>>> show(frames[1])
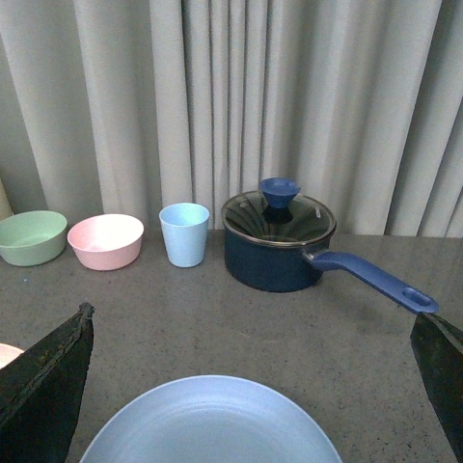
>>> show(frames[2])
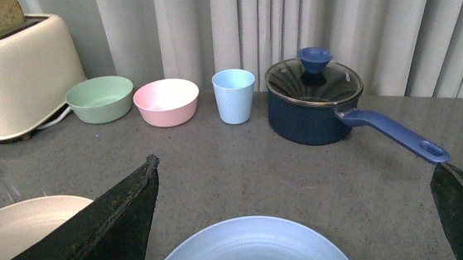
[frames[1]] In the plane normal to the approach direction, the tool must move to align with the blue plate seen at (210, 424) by 16 mm to the left and 267 mm down.
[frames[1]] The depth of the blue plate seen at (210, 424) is 363 mm.
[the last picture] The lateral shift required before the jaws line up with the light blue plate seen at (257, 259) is 17 mm to the left.
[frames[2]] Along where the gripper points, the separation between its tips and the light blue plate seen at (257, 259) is 149 mm.
